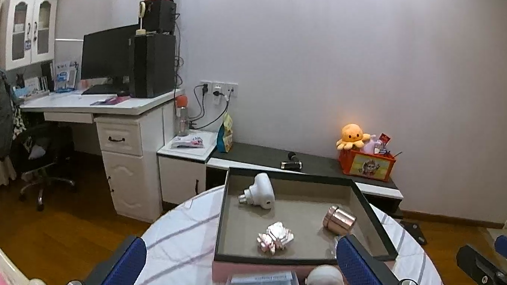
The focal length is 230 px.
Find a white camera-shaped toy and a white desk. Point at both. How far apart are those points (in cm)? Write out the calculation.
White camera-shaped toy: at (257, 194), depth ≈ 43.0 cm
White desk: at (102, 108), depth ≈ 100.9 cm
Offset in the image plane ≈ 82.7 cm
Depth offset = 100.9 - 43.0 = 57.9 cm
Total distance = √(offset in the image plane² + depth offset²) = √(82.7² + 57.9²) = 101.0 cm
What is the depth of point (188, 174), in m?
1.281
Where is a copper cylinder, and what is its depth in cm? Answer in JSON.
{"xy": [338, 220], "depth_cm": 37.4}
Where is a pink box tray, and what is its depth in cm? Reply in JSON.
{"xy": [274, 266], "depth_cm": 27.5}
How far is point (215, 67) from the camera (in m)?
1.345
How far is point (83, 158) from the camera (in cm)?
188.6
